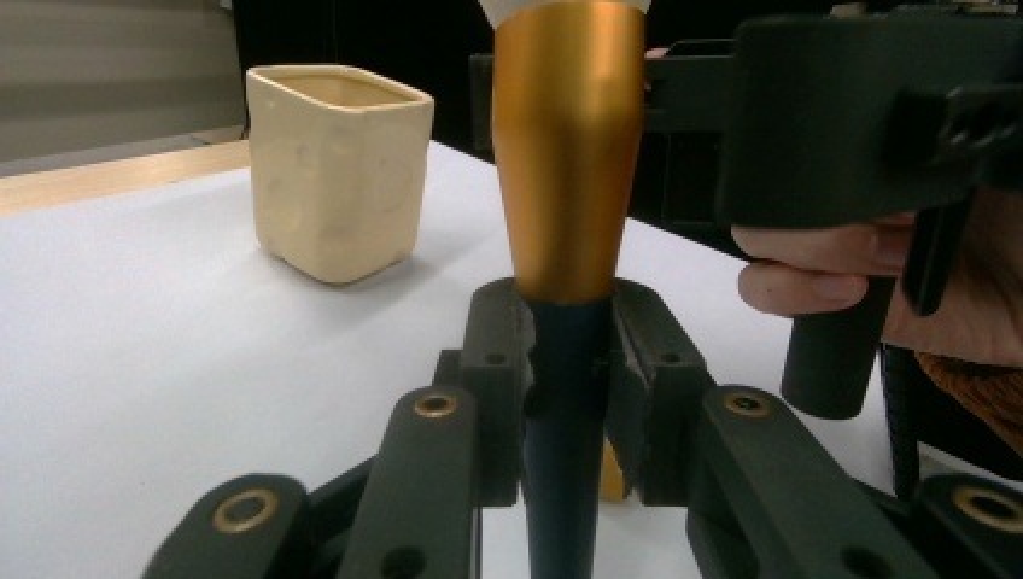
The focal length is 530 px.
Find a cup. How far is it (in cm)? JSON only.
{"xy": [343, 124], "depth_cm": 25.8}
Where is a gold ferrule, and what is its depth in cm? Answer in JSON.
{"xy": [565, 42], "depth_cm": 6.7}
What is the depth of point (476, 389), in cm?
6.8
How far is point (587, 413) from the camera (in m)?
0.085
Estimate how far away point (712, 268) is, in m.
0.455
